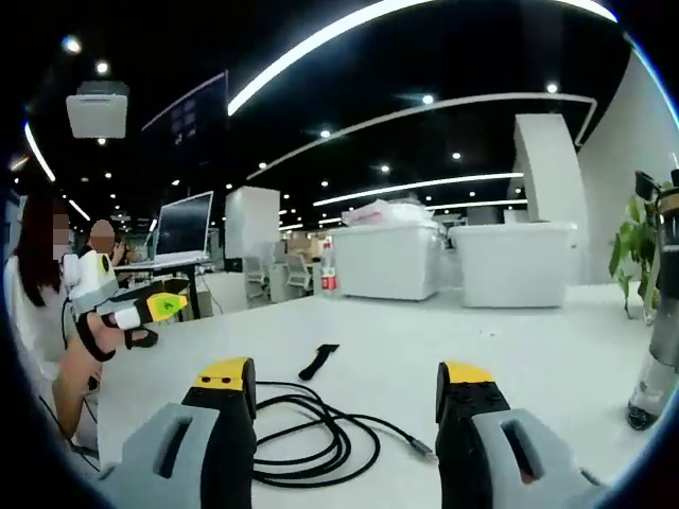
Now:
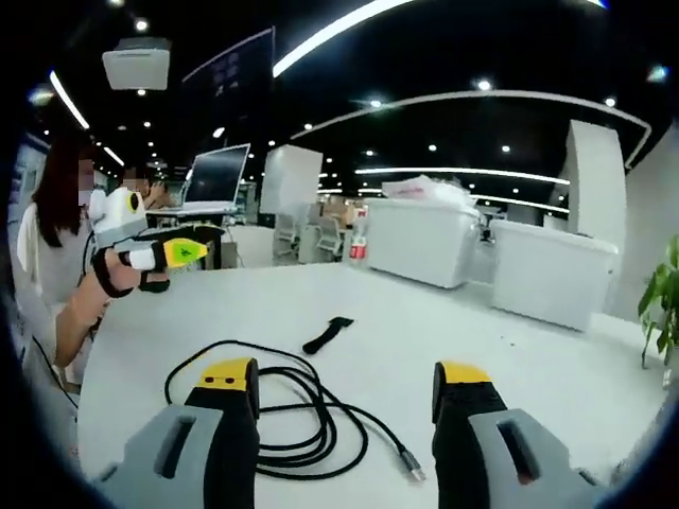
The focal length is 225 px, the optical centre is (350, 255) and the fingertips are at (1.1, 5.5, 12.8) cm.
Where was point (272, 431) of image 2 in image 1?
[290, 449]
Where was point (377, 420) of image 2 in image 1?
[383, 421]
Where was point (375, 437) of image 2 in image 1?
[385, 436]
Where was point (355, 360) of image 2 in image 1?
[349, 377]
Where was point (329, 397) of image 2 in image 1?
[334, 412]
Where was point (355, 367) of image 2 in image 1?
[351, 384]
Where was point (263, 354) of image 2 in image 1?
[263, 388]
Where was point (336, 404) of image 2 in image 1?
[342, 416]
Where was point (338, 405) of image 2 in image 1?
[345, 417]
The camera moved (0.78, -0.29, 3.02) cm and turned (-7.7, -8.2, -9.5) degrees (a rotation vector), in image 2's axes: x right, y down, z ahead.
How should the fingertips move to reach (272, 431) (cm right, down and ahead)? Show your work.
Match in image 1: (290, 449)
Lens distortion: too large to triangulate
Depth ≈ 13.5 cm
Right of the camera ≈ -6.5 cm
Down from the camera ≈ 14.6 cm
From the fingertips = (right, down, depth) − fingertips = (-6.5, 14.6, 13.5) − (1.1, 5.5, 12.8) = (-7.6, 9.1, 0.7) cm
Would closing now pinch that exact spot? no
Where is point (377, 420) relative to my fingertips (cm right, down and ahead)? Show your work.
Match in image 1: (383, 421)
Lens distortion: too large to triangulate
Depth ≈ 15.3 cm
Right of the camera ≈ 2.3 cm
Down from the camera ≈ 14.2 cm
From the fingertips = (right, down, depth) − fingertips = (2.3, 14.2, 15.3) − (1.1, 5.5, 12.8) = (1.2, 8.7, 2.5) cm
Would closing now pinch that exact spot? no
